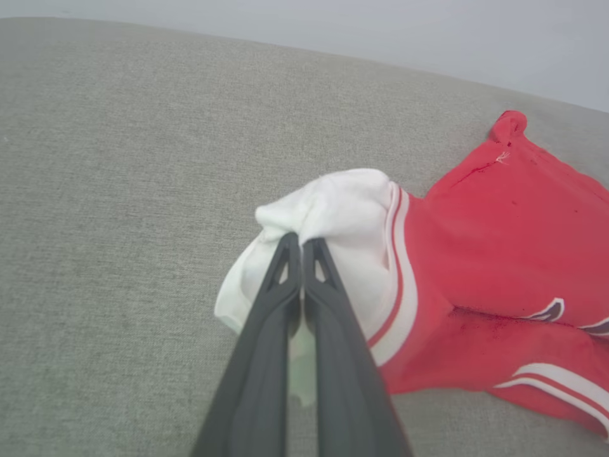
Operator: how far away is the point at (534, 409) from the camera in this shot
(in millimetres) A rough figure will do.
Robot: 182 mm
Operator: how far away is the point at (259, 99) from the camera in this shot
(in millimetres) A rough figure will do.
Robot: 298 mm
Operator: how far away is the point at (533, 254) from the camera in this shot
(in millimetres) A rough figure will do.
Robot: 233 mm
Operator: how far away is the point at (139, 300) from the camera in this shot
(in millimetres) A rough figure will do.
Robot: 178 mm
